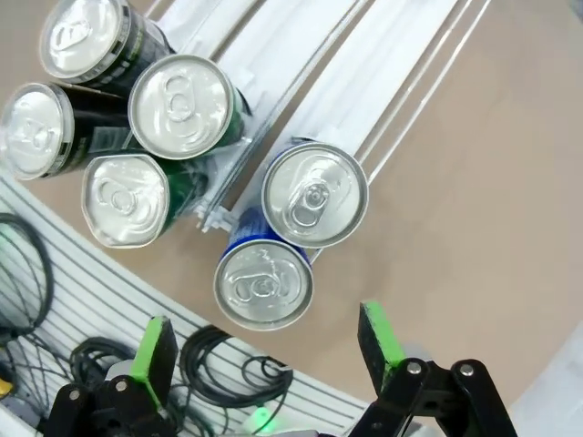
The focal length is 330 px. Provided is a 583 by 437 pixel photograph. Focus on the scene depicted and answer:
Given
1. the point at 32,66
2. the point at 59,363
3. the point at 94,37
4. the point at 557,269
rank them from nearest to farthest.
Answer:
the point at 94,37 < the point at 32,66 < the point at 557,269 < the point at 59,363

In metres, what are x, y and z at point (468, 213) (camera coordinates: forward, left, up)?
(0.314, -0.183, 0.012)

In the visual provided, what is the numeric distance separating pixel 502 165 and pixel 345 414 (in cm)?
49.8

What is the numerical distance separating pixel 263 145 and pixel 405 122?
133mm

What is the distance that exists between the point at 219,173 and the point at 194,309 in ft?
0.461

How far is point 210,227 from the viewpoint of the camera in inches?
11.82

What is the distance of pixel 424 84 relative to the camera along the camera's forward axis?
0.279 meters

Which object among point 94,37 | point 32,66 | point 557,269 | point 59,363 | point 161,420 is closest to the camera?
point 161,420

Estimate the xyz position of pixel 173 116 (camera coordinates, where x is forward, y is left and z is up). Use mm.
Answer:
(142, 55, 51)

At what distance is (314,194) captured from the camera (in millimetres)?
155

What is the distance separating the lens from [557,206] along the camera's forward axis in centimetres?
32.0

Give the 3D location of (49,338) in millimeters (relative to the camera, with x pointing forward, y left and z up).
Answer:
(478, 455, -212)

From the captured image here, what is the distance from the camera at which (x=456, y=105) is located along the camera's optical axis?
0.285 meters

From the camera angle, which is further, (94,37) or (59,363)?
(59,363)

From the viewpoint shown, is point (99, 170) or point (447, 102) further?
point (447, 102)

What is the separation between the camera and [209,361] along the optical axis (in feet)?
1.626

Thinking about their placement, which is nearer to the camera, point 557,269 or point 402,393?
point 402,393

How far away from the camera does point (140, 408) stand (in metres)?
0.081

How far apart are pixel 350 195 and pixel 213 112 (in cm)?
7.5

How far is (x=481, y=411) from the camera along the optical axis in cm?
7.1

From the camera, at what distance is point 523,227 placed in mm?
323

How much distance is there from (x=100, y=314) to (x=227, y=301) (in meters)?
0.431

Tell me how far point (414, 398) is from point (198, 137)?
13.5 centimetres
